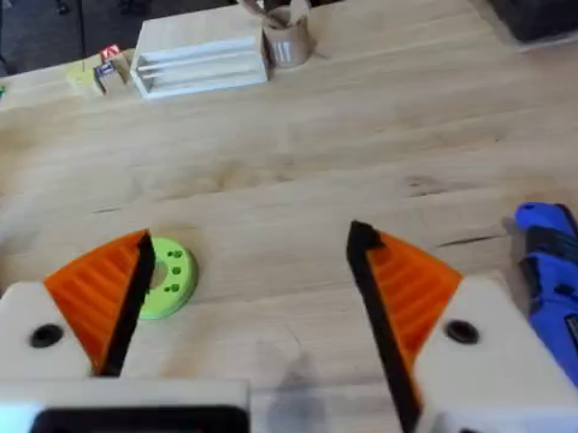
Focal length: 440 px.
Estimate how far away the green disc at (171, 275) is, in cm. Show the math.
Actual size ~ 8.0 cm
Endpoints: (165, 317), (177, 243)
Size in the image = sqrt((177 - 165)**2 + (317 - 243)**2) = 75 px
Depth = focal length * actual size / size in the image = 440 * 8.0 / 75 = 46.9 cm
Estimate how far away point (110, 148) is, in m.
0.620
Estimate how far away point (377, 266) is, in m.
0.153
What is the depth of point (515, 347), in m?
0.109
